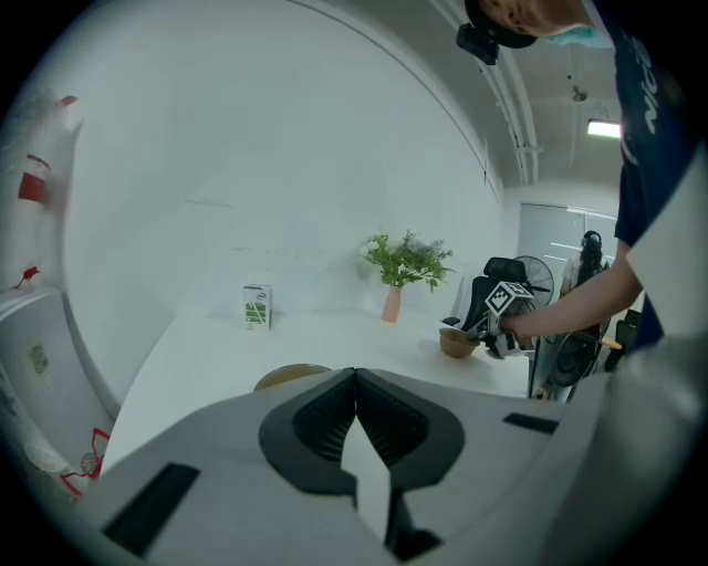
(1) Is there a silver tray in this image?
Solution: Nope
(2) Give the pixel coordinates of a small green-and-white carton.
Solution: <256, 307>
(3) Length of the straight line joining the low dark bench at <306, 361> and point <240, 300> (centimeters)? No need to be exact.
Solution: Not in view
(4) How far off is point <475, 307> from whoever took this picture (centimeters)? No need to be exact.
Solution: 128
